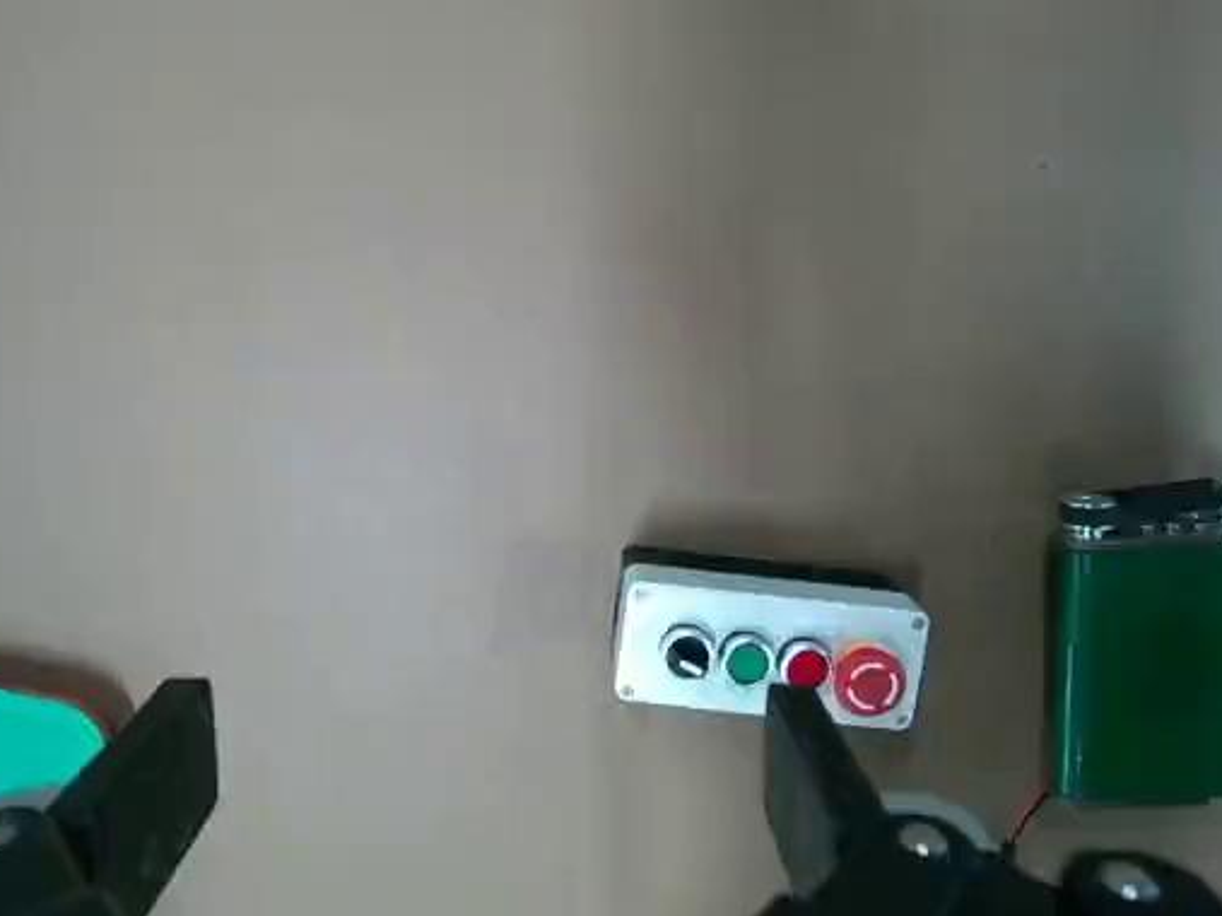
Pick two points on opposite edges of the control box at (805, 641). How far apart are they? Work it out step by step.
Physical size ~ 17.4 cm
Edge pixels: (615, 622), (924, 654)
Apparent size = sqrt((924 - 615)**2 + (654 - 622)**2) = 311 px
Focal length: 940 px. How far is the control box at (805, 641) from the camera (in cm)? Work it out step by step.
Distance = focal length * physical size / apparent size = 940 * 17.4 / 311 = 52.6 cm
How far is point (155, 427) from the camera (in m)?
0.58
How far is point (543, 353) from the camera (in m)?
0.57
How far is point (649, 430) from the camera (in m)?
0.57
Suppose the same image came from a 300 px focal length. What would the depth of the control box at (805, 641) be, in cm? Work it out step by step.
Distance = focal length * physical size / apparent size = 300 * 17.4 / 311 = 16.8 cm
